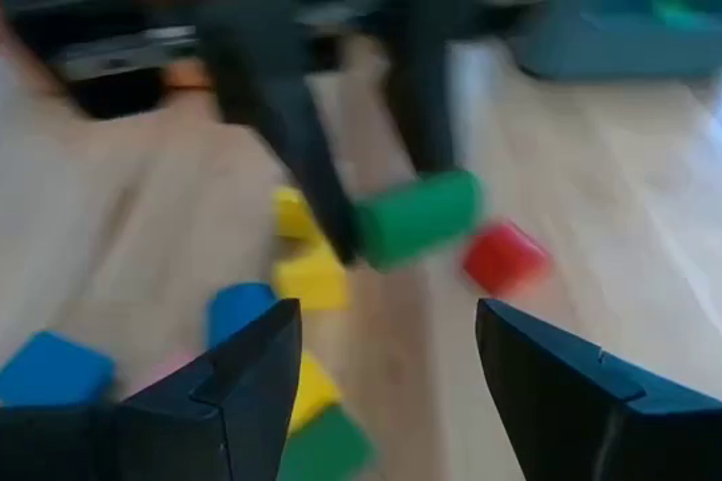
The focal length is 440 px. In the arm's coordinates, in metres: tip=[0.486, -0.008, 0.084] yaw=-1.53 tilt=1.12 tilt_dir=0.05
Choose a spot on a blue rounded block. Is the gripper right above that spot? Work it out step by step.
Blue rounded block: at (242, 301)
Going straight down, the gripper lands at: (382, 440)
Error right in the picture ≈ -0.062 m
Error up in the picture ≈ 0.053 m
Picture right, in the arm's axes = (cos(yaw), sin(yaw)) = (cos(-1.53), sin(-1.53)) = (0.041, -0.999)
Picture up, in the arm's axes = (-sin(yaw), cos(yaw)) = (0.999, 0.041)
Move = error right × picture right + error up × picture up = -0.062 × (0.041, -0.999) + 0.053 × (0.999, 0.041) = (0.050, 0.064) m
New position = tip + move = (0.486, -0.008) + (0.050, 0.064) = (0.536, 0.056) m
Length of the move = √(0.050² + 0.064²) = 0.081 m
Lined up (within 0.02 m)? 0.081 ≥ 0.02, so no
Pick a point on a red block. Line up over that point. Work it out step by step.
Red block: at (507, 261)
Going straight down, the gripper lands at: (382, 440)
Error right in the picture ≈ 0.064 m
Error up in the picture ≈ 0.079 m
Picture right, in the arm's axes = (cos(yaw), sin(yaw)) = (cos(-1.53), sin(-1.53)) = (0.041, -0.999)
Picture up, in the arm's axes = (-sin(yaw), cos(yaw)) = (0.999, 0.041)
Move = error right × picture right + error up × picture up = 0.064 × (0.041, -0.999) + 0.079 × (0.999, 0.041) = (0.082, -0.061) m
New position = tip + move = (0.486, -0.008) + (0.082, -0.061) = (0.568, -0.069) m
Length of the move = √(0.082² + (-0.061)²) = 0.102 m
Lined up before moving (within 0.02 m)? 0.102 ≥ 0.02, so no
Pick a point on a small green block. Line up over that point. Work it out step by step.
Small green block: at (328, 453)
Going straight down, the gripper lands at: (382, 440)
Error right in the picture ≈ -0.020 m
Error up in the picture ≈ -0.009 m
Picture right, in the arm's axes = (cos(yaw), sin(yaw)) = (cos(-1.53), sin(-1.53)) = (0.041, -0.999)
Picture up, in the arm's axes = (-sin(yaw), cos(yaw)) = (0.999, 0.041)
Move = error right × picture right + error up × picture up = -0.020 × (0.041, -0.999) + (-0.009) × (0.999, 0.041) = (-0.010, 0.020) m
New position = tip + move = (0.486, -0.008) + (-0.010, 0.020) = (0.476, 0.012) m
Length of the move = √((-0.010)² + 0.020²) = 0.022 m
Lined up before moving (within 0.02 m)? 0.022 ≥ 0.02, so no
